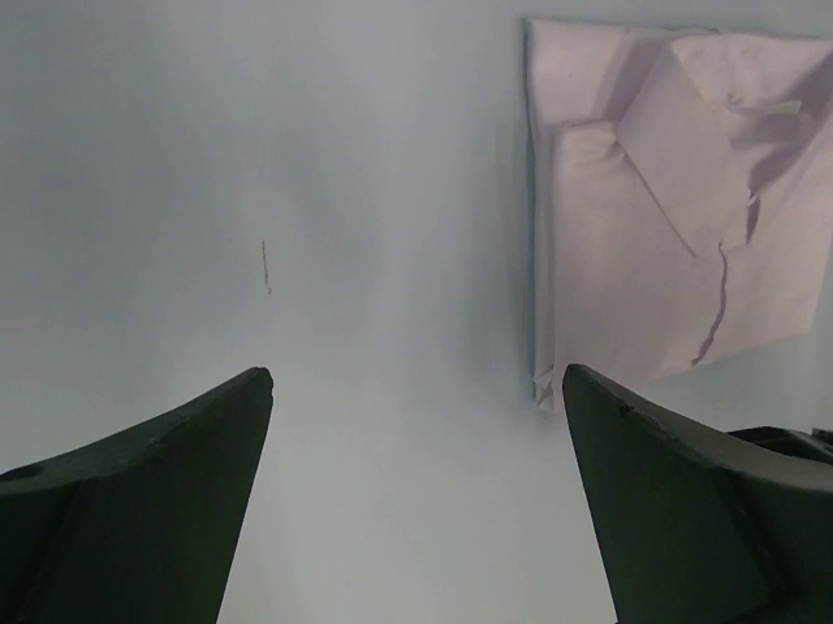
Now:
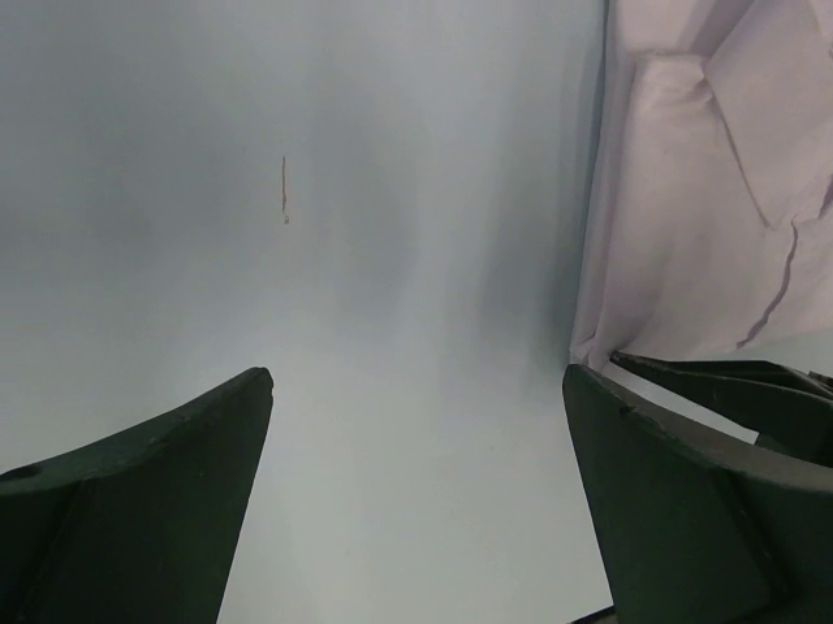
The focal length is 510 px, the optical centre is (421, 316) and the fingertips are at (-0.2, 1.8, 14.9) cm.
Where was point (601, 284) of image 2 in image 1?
[552, 323]
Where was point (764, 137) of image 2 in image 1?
[676, 182]
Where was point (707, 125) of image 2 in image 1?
[624, 178]
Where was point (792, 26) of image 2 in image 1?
[678, 95]
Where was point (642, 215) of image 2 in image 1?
[577, 259]
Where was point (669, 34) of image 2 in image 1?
[583, 108]
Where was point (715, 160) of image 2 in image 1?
[636, 206]
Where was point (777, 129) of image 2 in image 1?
[686, 175]
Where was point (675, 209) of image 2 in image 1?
[608, 252]
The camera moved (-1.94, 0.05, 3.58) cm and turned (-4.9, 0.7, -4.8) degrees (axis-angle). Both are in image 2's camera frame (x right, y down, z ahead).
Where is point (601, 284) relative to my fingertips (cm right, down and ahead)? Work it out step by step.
Same point in image 1: (552, 323)
Lens distortion: small
Corrected for the turn = (552, 323) rotated by (4.9, -0.7, 4.8) degrees = (546, 290)
Shift in x = 546 - 601 = -55 px
Pixels from centre = 546 - 421 = 125 px
Depth = (focal length × move right - pixels from centre × move ahead) / shift = (510 × (-1.94) - 125 × 3.58) / (-55) = (-989.4 - 447.5) / (-55) = -1436.9 / (-55) = 26.1 cm
Right of the camera = (x - centre x) × depth / focal length = (601 - 421) × 26.1 / 510 = 9.2 cm
Down from the camera = (y - centre y) × depth / focal length = (284 - 316) × 26.1 / 510 = -1.6 cm
Offset = (right, down, depth) - fingertips = (9.2, -1.6, 26.1) - (-0.2, 1.8, 14.9) = (9.4, -3.4, 11.2) cm
Between the fingers? no
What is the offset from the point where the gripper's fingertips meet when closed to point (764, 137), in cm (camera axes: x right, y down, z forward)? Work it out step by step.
Same point in image 1: (676, 182)
Lens distortion: small
Corrected for the turn = (676, 182) rotated by (4.9, -0.7, 4.8) degrees = (687, 157)
Shift in x = 687 - 764 = -77 px
Pixels from centre = 687 - 421 = 266 px
Depth = (focal length × move right - pixels from centre × move ahead) / shift = (510 × (-1.94) - 266 × 3.58) / (-77) = (-989.4 - 952.28) / (-77) = -1941.68 / (-77) = 25.2 cm
Right of the camera ≈ 17.2 cm
Down from the camera ≈ -9.0 cm
Offset = (right, down, depth) - fingertips = (17.2, -9.0, 25.2) - (-0.2, 1.8, 14.9) = (17.4, -10.8, 10.3) cm
Between the fingers? no
